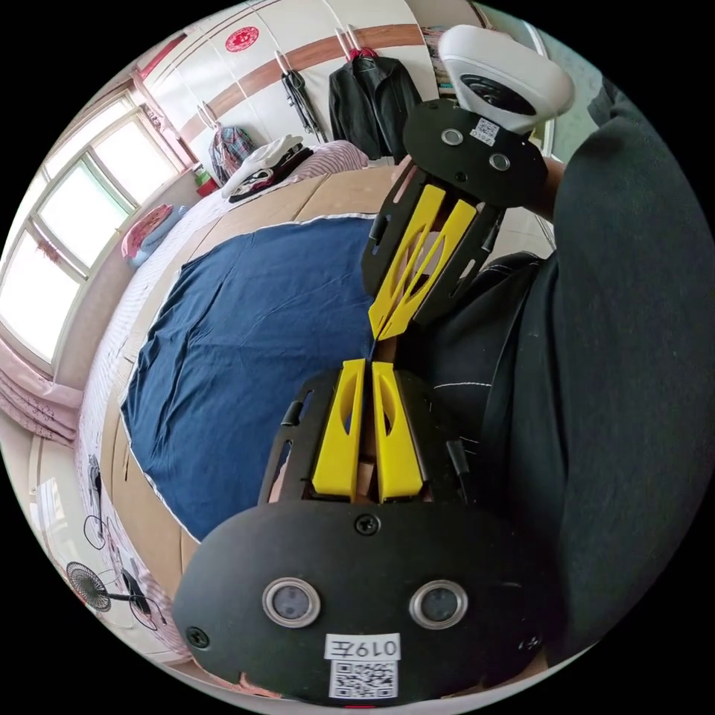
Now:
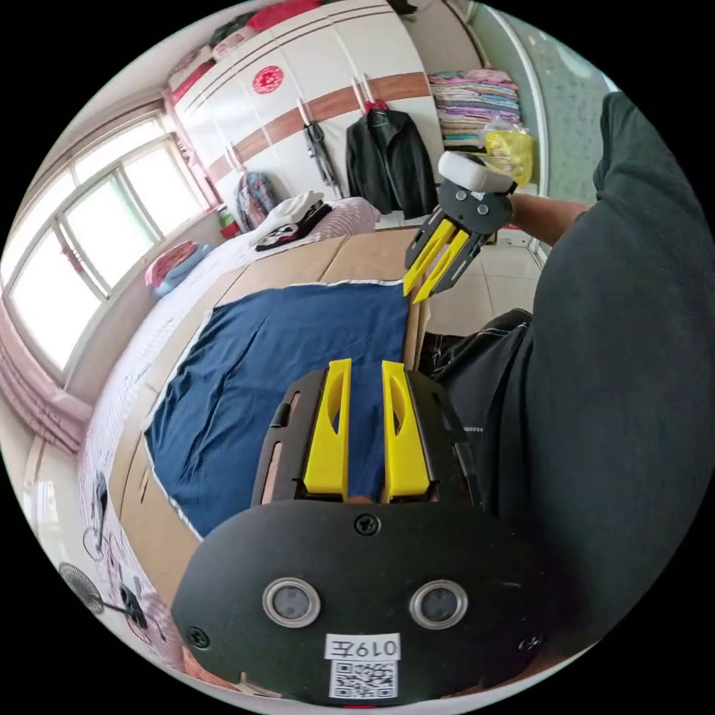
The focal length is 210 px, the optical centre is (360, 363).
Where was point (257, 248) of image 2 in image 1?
[231, 199]
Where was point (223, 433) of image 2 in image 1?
[187, 398]
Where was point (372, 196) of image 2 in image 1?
[358, 141]
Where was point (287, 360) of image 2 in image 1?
[251, 309]
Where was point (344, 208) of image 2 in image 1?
[326, 150]
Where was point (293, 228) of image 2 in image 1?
[267, 172]
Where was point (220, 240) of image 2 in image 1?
[196, 199]
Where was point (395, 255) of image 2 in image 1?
[379, 190]
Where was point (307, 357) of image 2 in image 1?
[273, 304]
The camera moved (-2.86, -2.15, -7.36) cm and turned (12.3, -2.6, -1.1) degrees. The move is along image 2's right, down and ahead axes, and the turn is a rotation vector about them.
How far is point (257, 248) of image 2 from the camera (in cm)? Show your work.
In image 1: (231, 199)
Lens distortion: too large to triangulate
Depth by eye ≈ 123.6 cm
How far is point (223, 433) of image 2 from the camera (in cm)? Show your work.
In image 1: (187, 398)
Lens distortion: too large to triangulate
Depth by eye ≈ 42.2 cm
